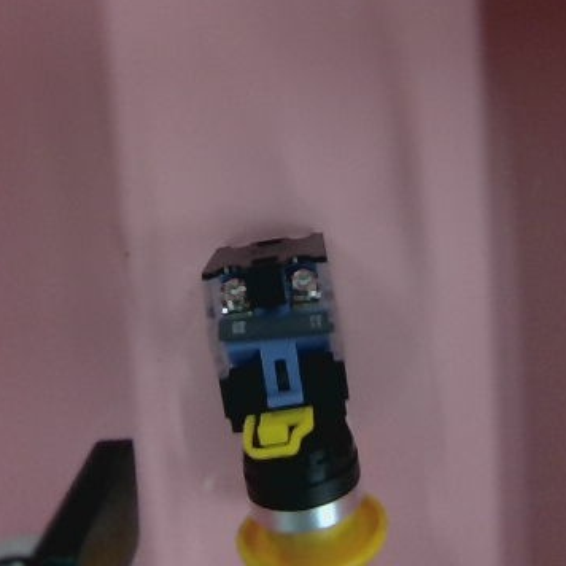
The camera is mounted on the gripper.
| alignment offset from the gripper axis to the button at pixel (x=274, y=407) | left by 1.8 centimeters, then up by 0.7 centimeters |
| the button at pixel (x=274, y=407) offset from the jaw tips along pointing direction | 0.6 centimeters |
